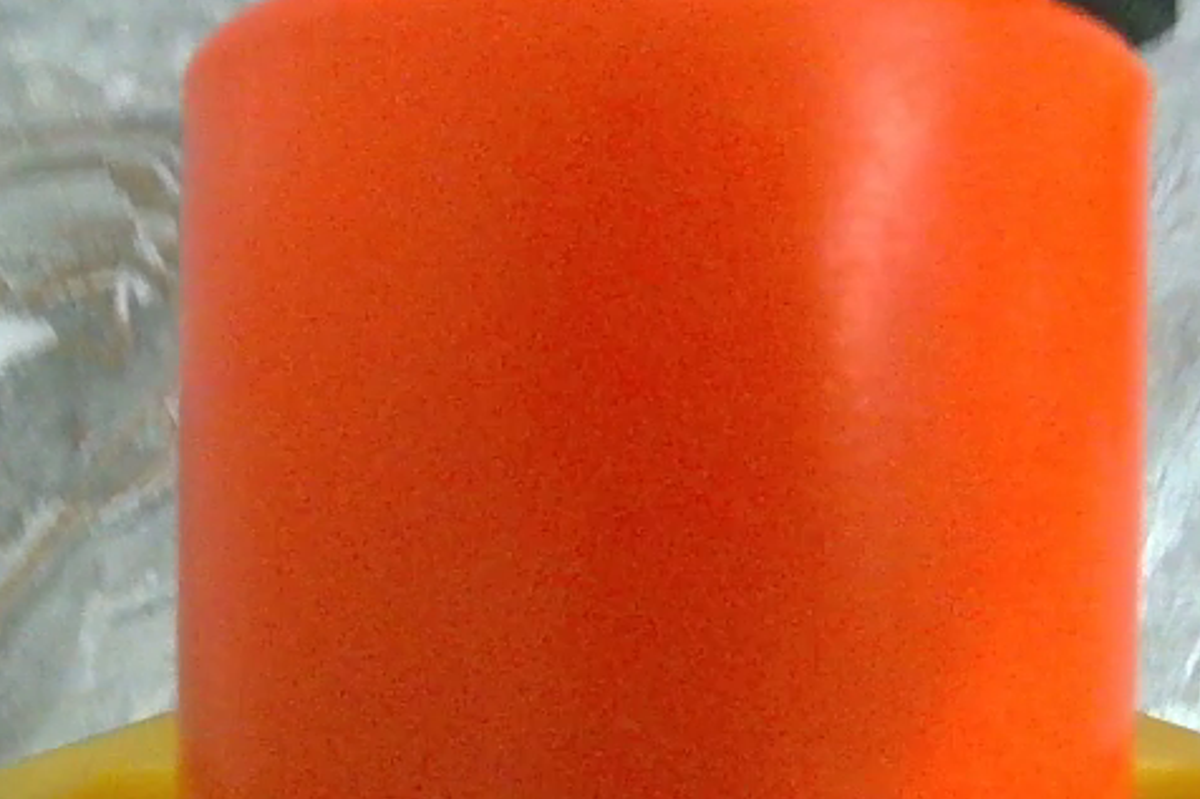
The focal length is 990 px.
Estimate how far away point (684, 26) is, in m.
0.044
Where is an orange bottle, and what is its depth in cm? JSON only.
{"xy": [659, 396], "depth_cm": 4.5}
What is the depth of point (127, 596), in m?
0.163
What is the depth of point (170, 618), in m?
0.163
